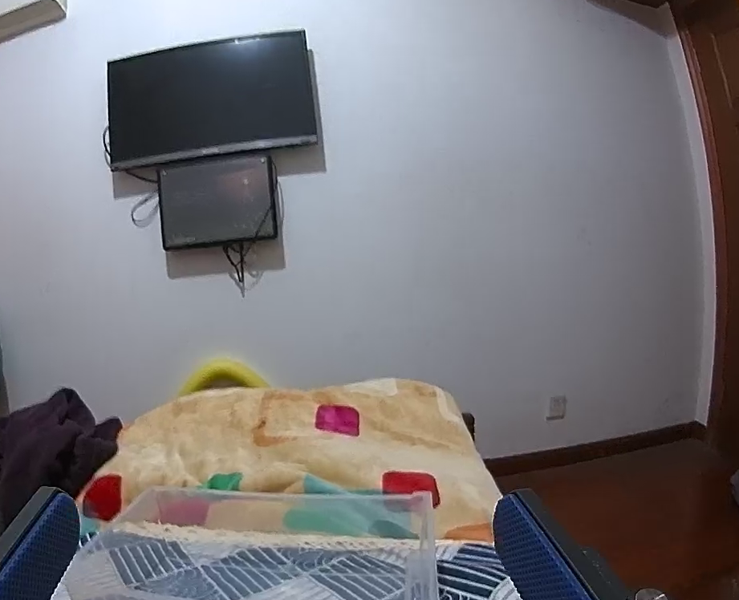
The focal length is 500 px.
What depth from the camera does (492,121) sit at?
1744 millimetres

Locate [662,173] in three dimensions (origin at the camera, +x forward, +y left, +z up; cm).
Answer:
(186.7, -130.7, 58.2)

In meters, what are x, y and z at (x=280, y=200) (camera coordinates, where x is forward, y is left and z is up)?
(1.662, 0.297, 0.346)

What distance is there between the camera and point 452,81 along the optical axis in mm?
1714

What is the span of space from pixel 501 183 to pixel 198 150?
107.2 cm

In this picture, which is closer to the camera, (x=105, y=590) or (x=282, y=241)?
(x=105, y=590)

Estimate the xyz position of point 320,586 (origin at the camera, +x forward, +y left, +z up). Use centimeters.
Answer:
(35.8, 3.3, -23.5)

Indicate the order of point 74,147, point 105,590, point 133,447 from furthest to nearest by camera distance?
1. point 74,147
2. point 133,447
3. point 105,590

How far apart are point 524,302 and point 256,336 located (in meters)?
0.99

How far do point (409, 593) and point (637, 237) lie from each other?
1.94 m

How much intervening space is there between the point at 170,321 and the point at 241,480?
1.07 meters

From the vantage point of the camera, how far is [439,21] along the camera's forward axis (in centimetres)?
169.3

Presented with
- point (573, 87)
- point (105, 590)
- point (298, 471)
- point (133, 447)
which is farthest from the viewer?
point (573, 87)

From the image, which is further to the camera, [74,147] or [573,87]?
[573,87]

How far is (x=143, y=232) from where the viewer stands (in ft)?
5.26

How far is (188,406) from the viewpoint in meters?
0.94

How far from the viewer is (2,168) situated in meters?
1.50

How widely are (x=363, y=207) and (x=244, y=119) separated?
50.3 centimetres

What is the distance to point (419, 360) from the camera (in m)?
1.77

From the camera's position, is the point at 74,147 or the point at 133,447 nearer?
the point at 133,447

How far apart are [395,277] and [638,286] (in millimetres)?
1061

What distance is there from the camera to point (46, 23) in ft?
4.87

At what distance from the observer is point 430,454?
83.0 cm
